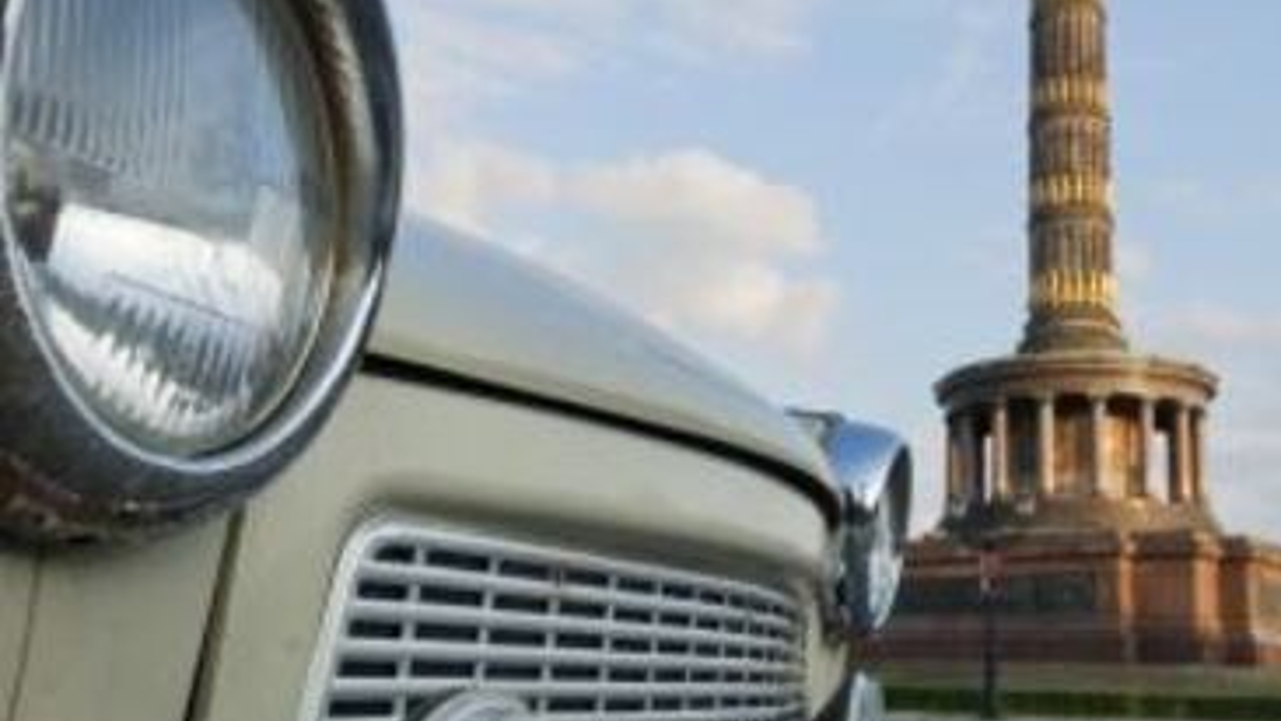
distance pixel (274, 306) and the chrome grille located at (561, 656)
Tell me briefly.
Estimated: 0.40 metres.
Is the camera more than 0.7 metres away from pixel (516, 470)? (Y/N)
Y
Between pixel (145, 40) and the chrome grille, which is at greater depth? Tell me briefly.
Looks like the chrome grille.
